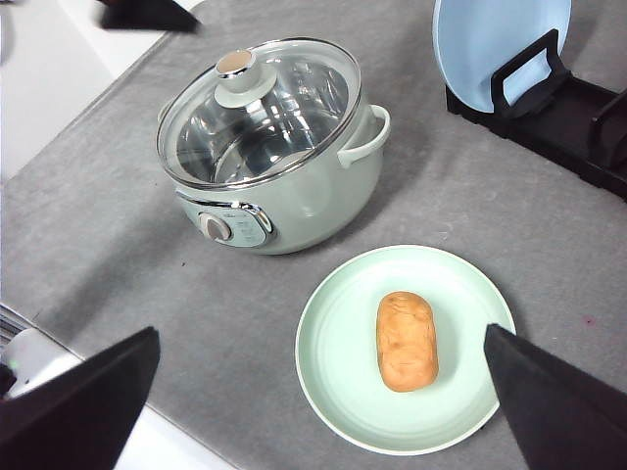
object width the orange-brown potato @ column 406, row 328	49 millimetres
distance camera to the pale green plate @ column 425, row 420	376 millimetres
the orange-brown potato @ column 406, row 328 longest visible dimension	86 millimetres
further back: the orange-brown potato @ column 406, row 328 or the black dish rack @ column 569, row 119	the black dish rack
